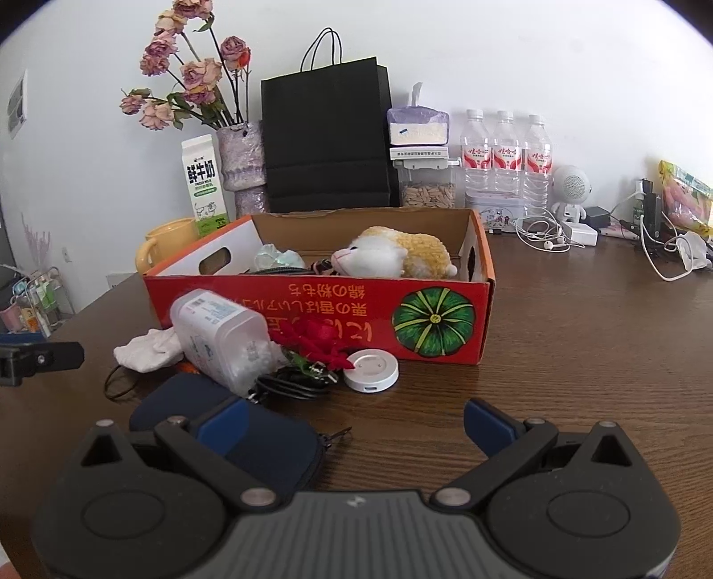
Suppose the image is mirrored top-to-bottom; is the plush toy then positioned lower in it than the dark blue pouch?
yes
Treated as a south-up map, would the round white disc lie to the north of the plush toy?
yes
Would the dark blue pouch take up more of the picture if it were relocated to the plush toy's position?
no
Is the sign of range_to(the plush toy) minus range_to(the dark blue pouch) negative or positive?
positive
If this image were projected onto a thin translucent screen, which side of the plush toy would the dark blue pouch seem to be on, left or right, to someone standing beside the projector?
left
